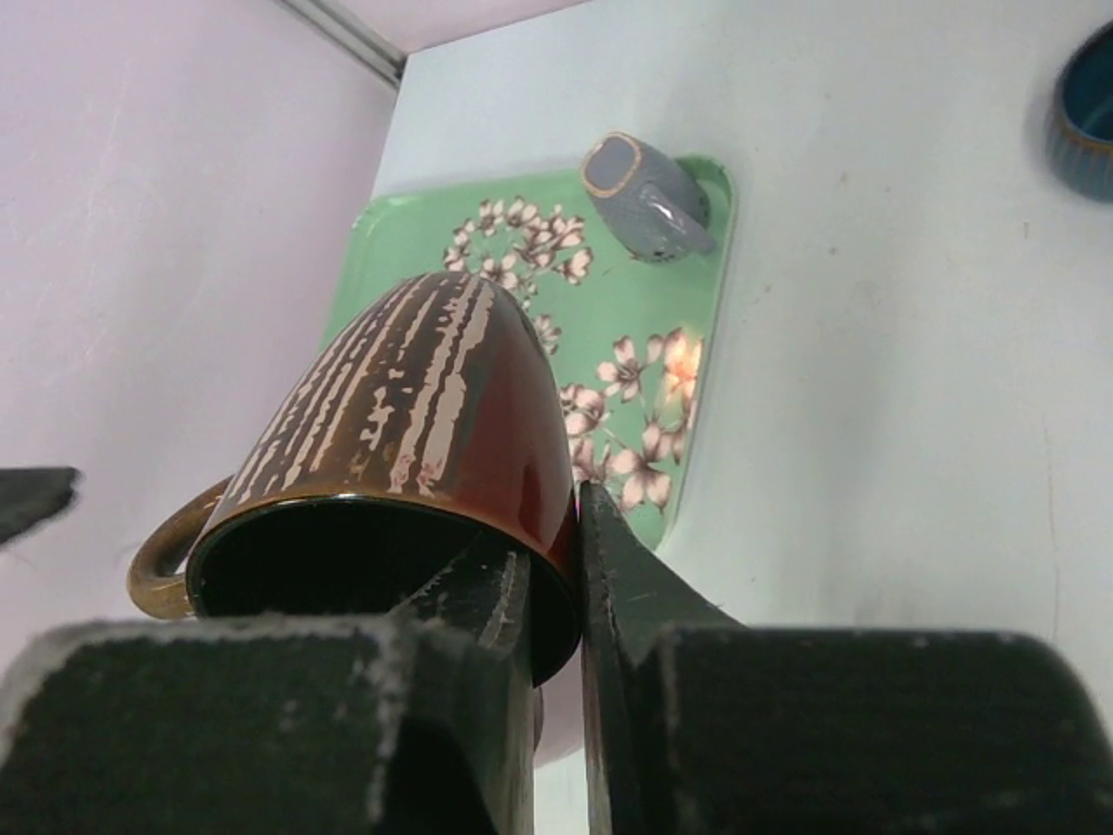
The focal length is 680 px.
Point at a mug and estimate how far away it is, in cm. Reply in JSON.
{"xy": [647, 199], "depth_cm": 44.1}
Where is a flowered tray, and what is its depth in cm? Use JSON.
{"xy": [623, 322], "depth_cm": 51.8}
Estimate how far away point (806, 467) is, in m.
0.421
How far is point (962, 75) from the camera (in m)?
0.413
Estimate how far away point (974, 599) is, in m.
0.356
